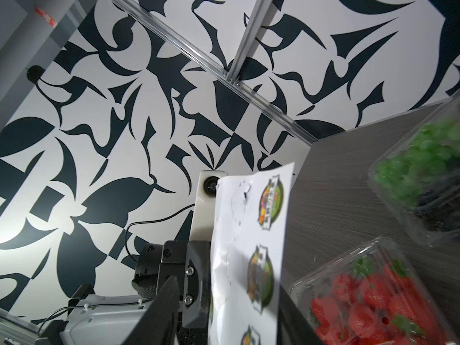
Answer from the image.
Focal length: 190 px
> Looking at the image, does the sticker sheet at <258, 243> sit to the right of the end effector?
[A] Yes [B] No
A
